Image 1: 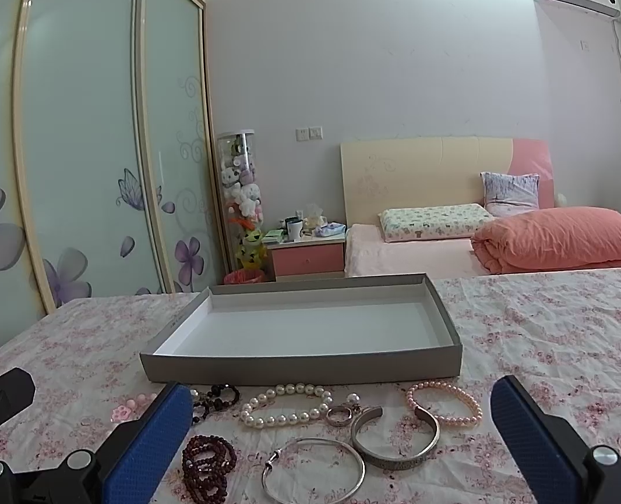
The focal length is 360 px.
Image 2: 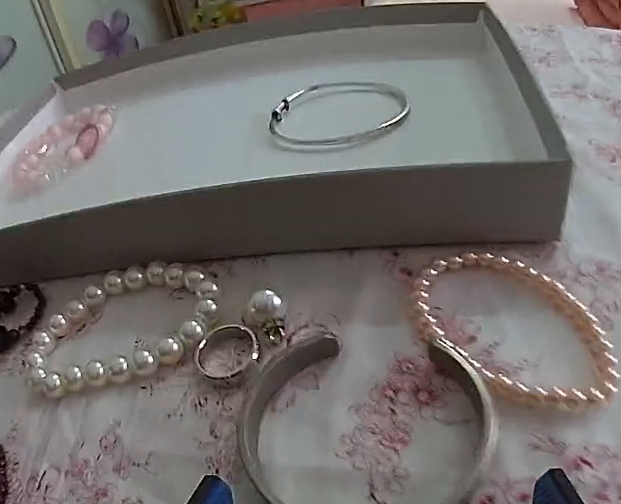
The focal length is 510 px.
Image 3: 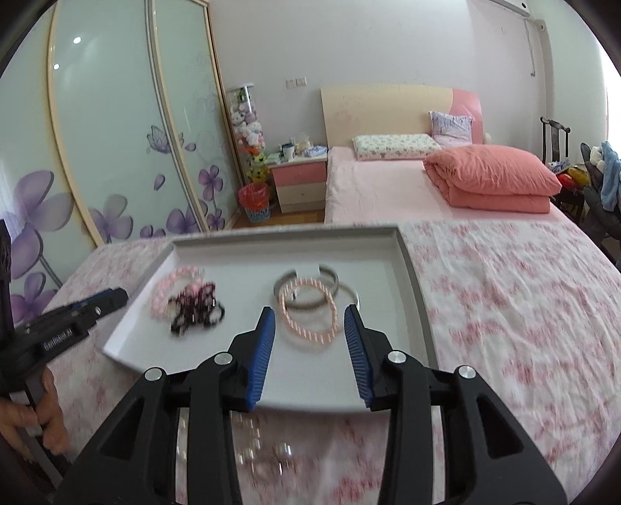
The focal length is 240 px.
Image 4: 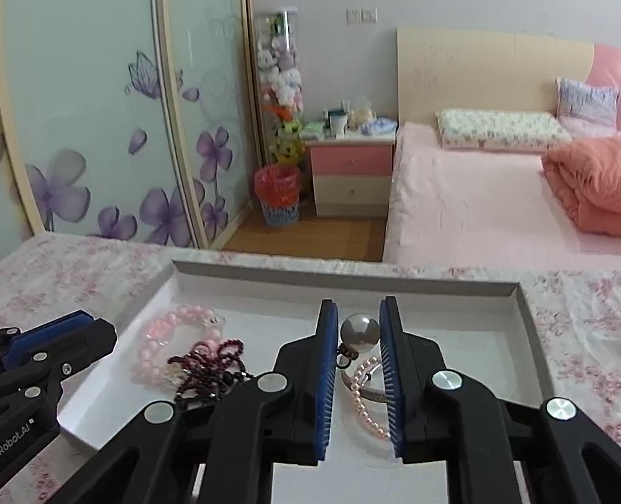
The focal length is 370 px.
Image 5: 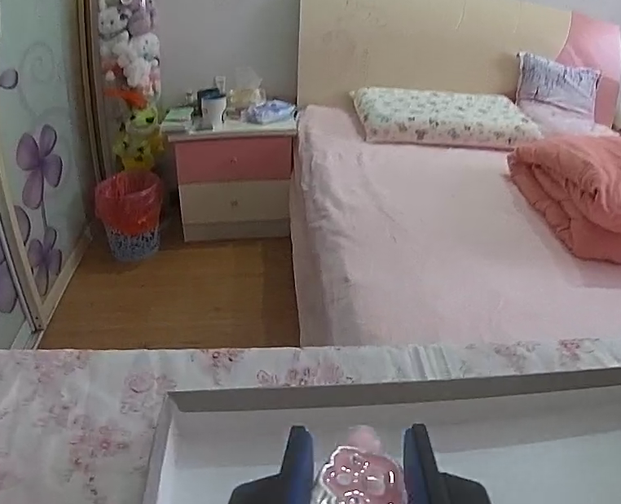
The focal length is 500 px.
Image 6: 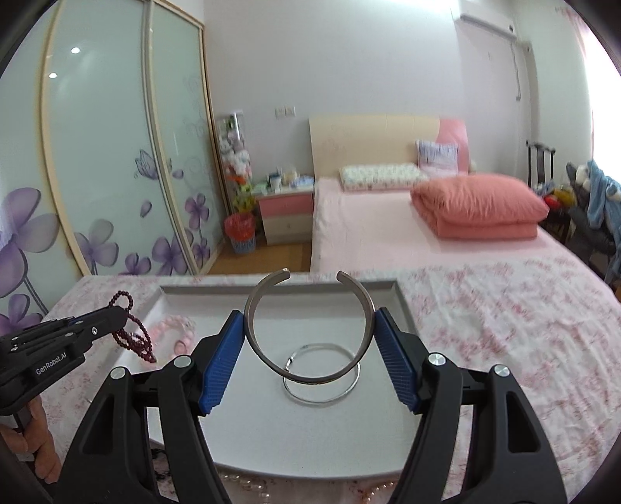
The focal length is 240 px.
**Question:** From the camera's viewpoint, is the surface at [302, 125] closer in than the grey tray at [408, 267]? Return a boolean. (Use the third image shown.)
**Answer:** False

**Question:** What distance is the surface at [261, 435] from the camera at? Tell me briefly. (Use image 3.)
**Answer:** It's 13.5 cm away.

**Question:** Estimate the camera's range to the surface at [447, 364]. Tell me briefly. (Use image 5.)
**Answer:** 32.0 cm.

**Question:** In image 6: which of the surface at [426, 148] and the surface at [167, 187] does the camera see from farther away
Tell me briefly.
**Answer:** The surface at [426, 148] is further.

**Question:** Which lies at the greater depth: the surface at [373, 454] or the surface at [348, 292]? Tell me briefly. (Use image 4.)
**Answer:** The surface at [348, 292] is further.

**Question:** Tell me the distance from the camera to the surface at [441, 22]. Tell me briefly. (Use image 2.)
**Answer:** 30.9 cm, roughly.

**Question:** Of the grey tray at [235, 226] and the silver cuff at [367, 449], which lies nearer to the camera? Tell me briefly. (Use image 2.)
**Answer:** The silver cuff is nearer the lens.

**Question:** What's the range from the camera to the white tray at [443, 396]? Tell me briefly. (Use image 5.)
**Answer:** Approximately 26.2 cm.

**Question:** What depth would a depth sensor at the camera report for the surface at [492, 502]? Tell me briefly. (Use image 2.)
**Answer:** About 10.8 cm.

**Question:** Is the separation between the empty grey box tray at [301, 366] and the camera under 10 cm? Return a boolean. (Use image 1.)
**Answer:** False

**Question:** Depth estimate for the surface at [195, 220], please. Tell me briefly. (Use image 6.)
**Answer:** 166.0 cm from the camera.

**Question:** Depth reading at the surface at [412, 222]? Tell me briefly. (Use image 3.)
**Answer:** 33.6 cm from the camera.

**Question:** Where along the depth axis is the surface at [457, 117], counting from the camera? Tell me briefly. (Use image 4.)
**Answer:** Around 167.8 cm.

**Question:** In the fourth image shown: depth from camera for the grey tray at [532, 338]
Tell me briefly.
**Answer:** 22.8 cm from the camera.

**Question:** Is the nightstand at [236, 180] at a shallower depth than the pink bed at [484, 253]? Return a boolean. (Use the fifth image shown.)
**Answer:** False

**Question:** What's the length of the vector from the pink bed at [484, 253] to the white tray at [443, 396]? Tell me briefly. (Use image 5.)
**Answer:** They're about 87.5 cm apart.

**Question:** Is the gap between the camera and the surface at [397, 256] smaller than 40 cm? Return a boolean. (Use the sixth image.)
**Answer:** False

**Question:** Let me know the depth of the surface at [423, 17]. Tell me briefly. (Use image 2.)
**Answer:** Roughly 30.9 cm.

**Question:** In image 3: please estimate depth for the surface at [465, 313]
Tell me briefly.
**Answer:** The surface at [465, 313] sits about 19.3 cm away.

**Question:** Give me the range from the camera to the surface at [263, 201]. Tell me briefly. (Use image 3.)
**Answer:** 192.3 cm from the camera.

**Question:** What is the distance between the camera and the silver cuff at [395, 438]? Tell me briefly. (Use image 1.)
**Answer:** 23.9 cm or so.

